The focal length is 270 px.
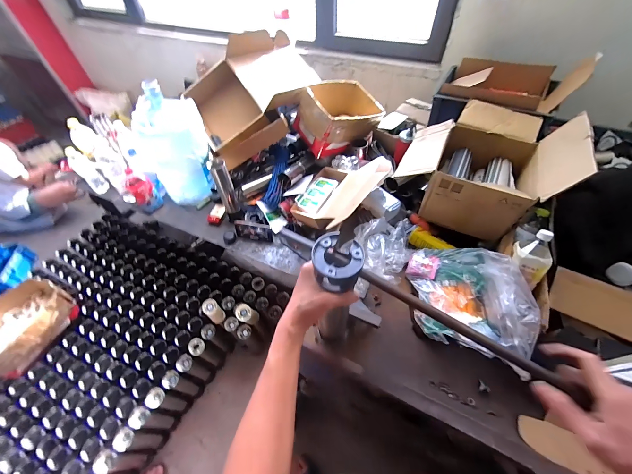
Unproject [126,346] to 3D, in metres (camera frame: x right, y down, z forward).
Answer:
(-0.873, 0.505, 1.259)

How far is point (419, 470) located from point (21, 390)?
5.648ft

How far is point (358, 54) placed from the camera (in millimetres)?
1481

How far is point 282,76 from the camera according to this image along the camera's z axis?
1335mm

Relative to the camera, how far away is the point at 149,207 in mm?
1309

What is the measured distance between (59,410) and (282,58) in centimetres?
186.8

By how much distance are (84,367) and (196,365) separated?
0.475 m

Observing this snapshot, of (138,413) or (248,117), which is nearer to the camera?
(138,413)

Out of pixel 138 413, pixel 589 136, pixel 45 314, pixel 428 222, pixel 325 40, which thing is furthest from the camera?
pixel 325 40

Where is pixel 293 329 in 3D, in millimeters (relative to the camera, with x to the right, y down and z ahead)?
(-33, 137, 404)

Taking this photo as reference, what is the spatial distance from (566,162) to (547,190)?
8.4 centimetres

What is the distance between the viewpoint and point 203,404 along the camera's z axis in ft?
4.587

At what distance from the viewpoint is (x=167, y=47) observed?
1948 mm

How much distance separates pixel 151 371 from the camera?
47.12 inches

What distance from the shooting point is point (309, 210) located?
3.603 ft

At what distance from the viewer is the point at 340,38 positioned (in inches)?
57.97

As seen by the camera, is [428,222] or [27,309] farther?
[27,309]

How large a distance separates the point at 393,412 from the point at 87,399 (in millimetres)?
1292

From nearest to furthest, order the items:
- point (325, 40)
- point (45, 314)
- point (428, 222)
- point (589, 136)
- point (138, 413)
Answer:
1. point (589, 136)
2. point (428, 222)
3. point (138, 413)
4. point (45, 314)
5. point (325, 40)

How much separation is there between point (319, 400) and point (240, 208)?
916mm

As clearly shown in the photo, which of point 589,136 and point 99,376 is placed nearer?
point 589,136

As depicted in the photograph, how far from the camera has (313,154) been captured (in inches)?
49.01

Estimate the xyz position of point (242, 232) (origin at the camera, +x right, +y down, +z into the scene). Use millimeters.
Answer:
(-315, -19, 1172)
